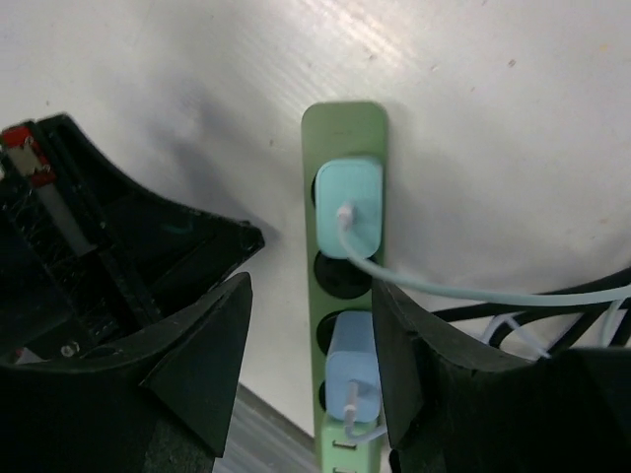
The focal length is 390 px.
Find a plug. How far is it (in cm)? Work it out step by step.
Position in the image: (349, 182)
Endpoints: (349, 158), (349, 243)
Span in the image = 243 - 158 = 85 px
Real span ≈ 3.6 cm
Depth = focal length · real span / span in the image = 390 · 3.6 / 85 = 16.5 cm
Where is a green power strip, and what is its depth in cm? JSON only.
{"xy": [351, 128], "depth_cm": 20.4}
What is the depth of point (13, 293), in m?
0.136
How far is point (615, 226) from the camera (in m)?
0.220
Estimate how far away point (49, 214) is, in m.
0.135
